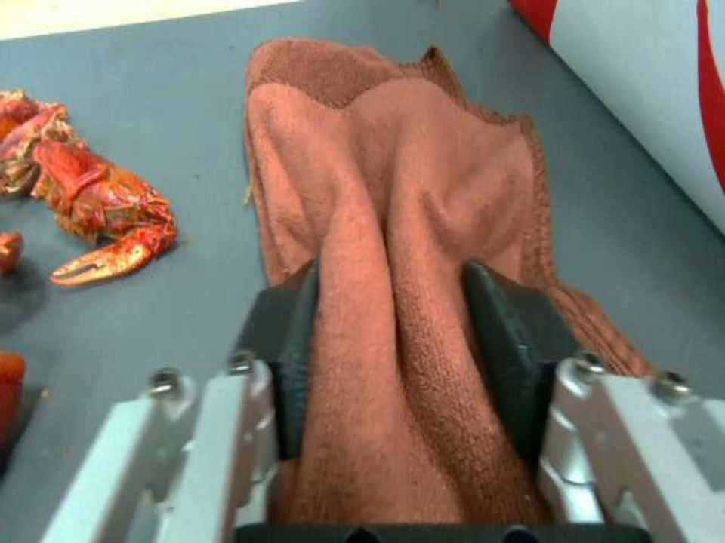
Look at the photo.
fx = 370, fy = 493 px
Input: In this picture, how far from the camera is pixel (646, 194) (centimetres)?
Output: 16 cm
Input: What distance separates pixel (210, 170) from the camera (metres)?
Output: 0.19 m
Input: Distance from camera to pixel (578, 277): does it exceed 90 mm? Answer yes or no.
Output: yes
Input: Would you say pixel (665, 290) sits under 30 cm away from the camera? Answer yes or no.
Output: yes
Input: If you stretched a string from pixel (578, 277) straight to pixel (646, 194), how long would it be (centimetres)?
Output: 5 cm
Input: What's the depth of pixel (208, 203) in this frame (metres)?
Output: 0.18 m
